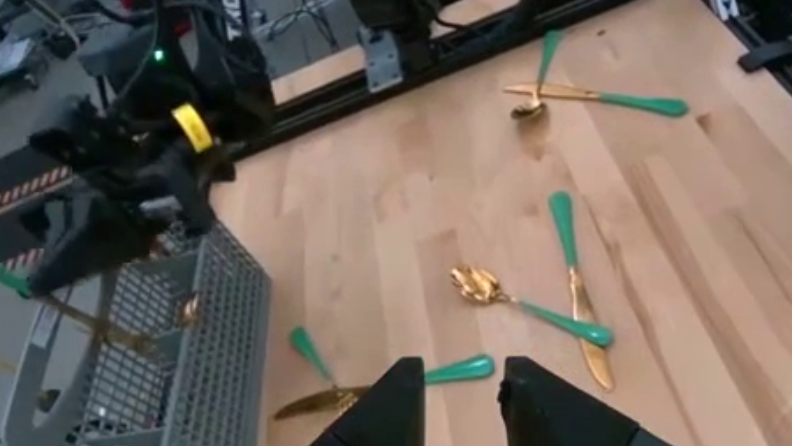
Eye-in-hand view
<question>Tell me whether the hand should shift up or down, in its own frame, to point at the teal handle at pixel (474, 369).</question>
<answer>down</answer>
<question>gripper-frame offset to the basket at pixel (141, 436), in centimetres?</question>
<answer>left: 23.0cm, down: 21.0cm, forward: 29.1cm</answer>
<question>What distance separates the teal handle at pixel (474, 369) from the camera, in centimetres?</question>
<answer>approximately 52.4cm</answer>
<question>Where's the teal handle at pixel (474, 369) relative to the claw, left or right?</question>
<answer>right</answer>
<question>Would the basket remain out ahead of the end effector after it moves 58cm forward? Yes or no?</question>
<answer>no</answer>
